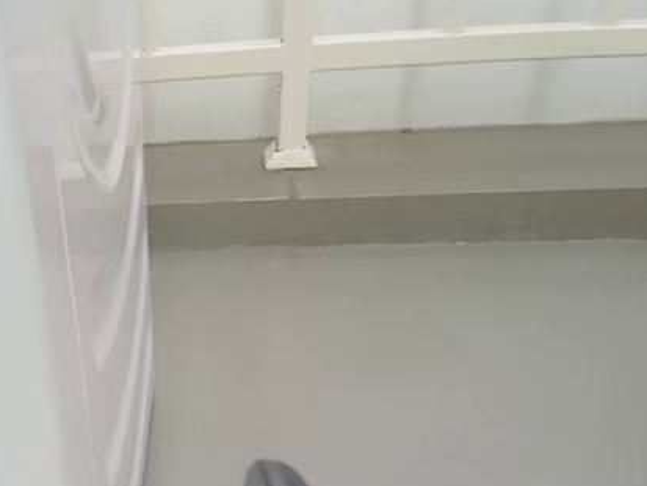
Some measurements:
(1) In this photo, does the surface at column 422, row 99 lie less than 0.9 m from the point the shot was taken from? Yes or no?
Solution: No.
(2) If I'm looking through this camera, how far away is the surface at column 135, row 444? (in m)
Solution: Approximately 0.559 m.
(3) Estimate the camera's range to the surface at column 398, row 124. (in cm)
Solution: Approximately 118.0 cm.
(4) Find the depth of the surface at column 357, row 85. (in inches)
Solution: Approximately 45.1 in.
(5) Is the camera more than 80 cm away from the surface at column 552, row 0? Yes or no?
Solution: Yes.
